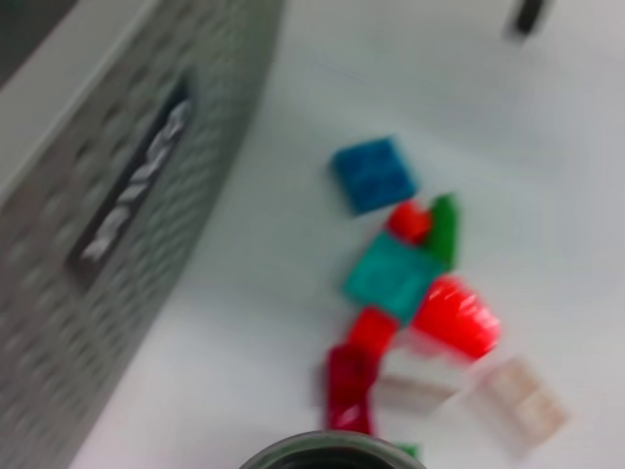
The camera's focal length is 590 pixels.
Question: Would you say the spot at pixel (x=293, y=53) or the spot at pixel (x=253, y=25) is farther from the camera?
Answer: The spot at pixel (x=293, y=53) is further away.

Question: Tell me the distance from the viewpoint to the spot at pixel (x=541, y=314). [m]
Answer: I'd say 0.262 m.

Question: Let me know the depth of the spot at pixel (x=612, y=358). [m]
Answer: Around 0.258 m.

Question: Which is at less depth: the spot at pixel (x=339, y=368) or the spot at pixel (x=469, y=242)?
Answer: It's the spot at pixel (x=339, y=368).

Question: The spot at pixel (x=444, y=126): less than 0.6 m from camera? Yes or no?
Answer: yes

